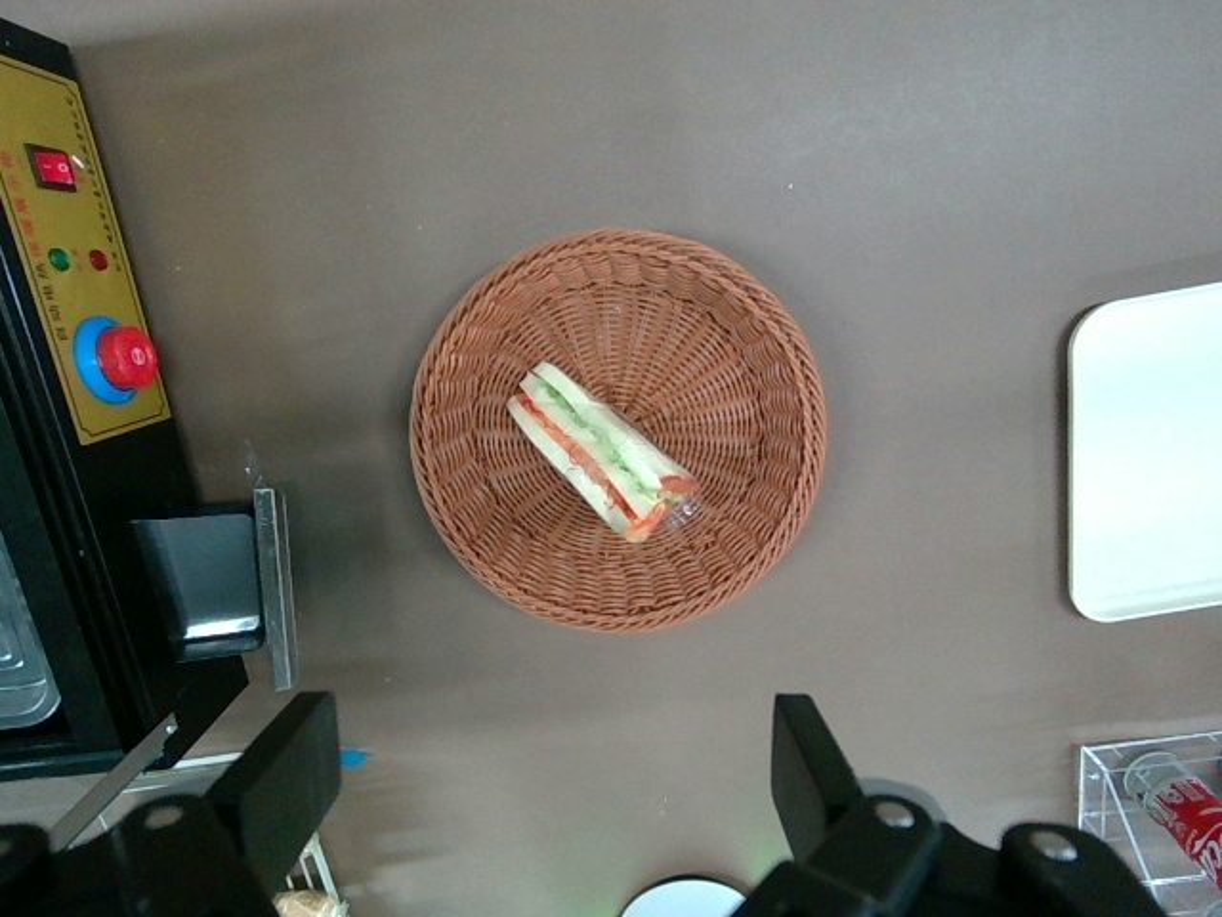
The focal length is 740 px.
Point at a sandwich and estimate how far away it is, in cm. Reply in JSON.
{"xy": [602, 453], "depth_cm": 48.1}
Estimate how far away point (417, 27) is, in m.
0.497
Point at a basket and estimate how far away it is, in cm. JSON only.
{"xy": [764, 516], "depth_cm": 55.3}
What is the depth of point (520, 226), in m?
0.533
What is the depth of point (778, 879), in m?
0.085
